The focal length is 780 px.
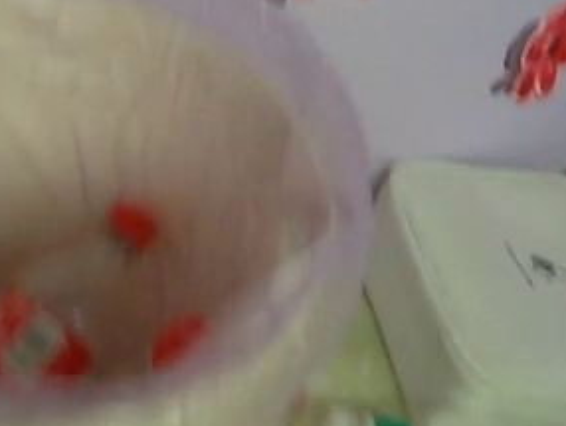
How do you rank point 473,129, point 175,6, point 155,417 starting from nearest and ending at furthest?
point 155,417 < point 175,6 < point 473,129

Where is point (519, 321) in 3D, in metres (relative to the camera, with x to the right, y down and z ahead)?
(0.180, 0.084, 0.633)

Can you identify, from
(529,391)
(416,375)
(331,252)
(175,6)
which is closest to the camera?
(331,252)

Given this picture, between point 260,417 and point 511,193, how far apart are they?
0.550m

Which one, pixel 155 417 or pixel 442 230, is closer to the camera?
pixel 155 417

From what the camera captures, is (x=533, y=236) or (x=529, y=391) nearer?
(x=529, y=391)

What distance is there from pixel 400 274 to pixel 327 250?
1.306 ft

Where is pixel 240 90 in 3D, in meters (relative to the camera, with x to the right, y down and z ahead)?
(-0.022, -0.061, 0.390)

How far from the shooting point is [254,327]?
26.1cm

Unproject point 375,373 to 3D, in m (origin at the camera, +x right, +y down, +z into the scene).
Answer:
(0.075, 0.134, 0.669)

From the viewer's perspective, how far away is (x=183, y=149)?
1.399 feet

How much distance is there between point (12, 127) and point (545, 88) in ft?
1.676

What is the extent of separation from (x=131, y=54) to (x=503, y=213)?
0.432 metres

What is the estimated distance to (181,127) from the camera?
1.381 ft

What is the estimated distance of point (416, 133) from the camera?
0.728m

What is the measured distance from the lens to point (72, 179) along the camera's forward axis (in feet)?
1.511

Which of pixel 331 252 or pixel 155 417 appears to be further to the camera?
pixel 331 252

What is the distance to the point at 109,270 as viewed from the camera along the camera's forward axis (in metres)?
0.467

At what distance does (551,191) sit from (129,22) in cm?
51.0

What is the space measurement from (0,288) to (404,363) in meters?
0.335

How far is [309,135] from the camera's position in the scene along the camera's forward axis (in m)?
0.349

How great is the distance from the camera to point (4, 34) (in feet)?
1.290

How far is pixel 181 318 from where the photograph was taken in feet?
1.530
